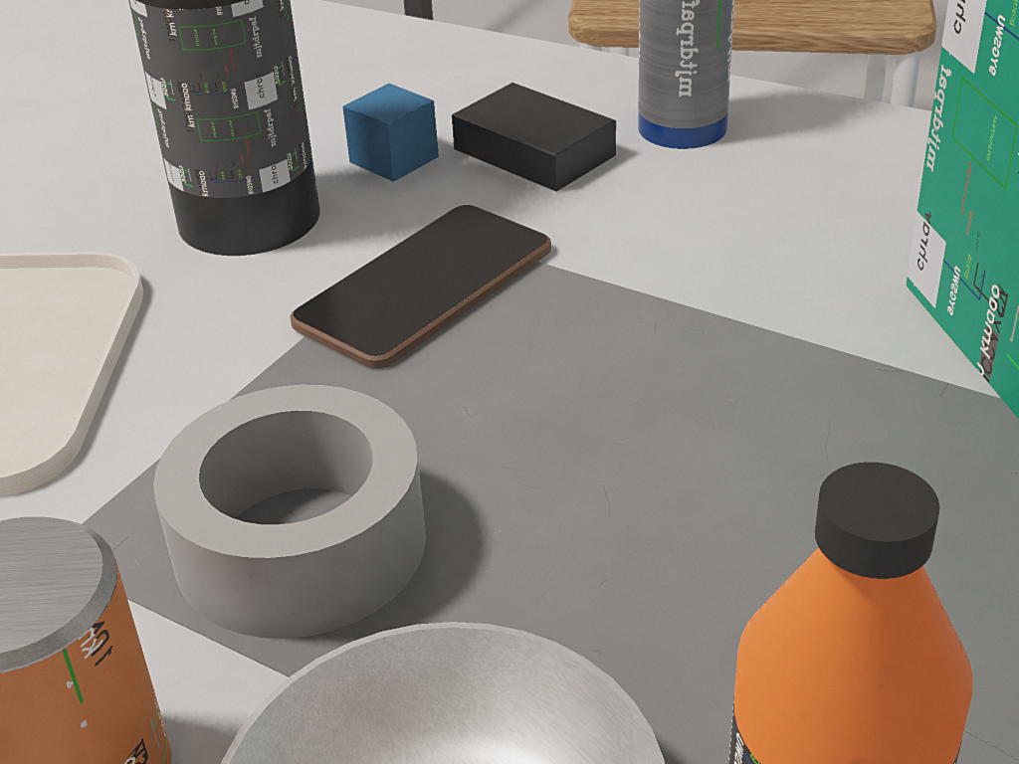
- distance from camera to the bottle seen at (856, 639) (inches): 14.7
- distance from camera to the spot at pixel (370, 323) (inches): 30.7
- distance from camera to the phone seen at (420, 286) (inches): 31.8
